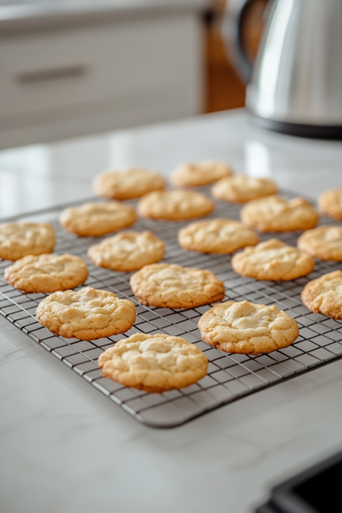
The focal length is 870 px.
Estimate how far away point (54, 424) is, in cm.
57.1
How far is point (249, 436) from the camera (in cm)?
56.4
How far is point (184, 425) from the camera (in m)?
0.570
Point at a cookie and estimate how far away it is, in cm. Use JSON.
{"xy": [153, 362], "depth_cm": 59.6}
